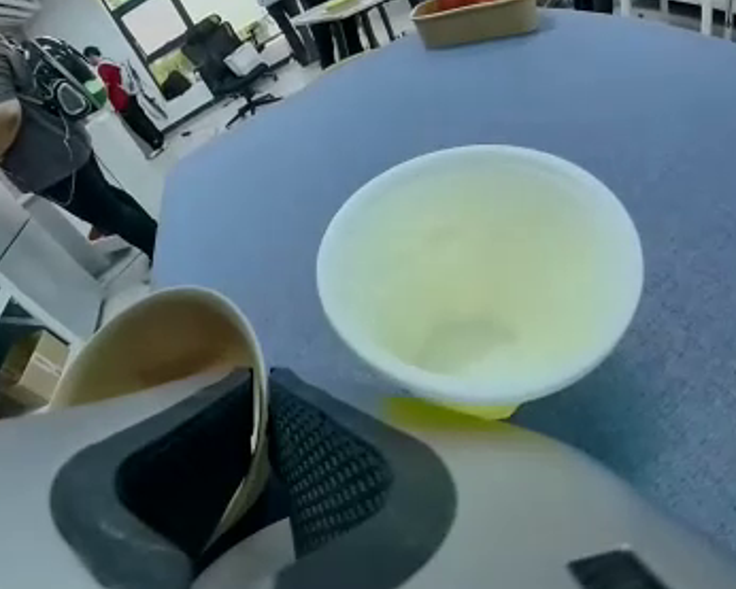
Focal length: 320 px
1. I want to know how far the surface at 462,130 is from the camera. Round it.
I'd say 24 cm.
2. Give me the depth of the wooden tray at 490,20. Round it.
I'd say 31 cm.
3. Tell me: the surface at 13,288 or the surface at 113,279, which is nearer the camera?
It's the surface at 13,288.
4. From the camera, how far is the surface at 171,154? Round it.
Roughly 278 cm from the viewpoint.
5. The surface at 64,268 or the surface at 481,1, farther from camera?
Probably the surface at 64,268.
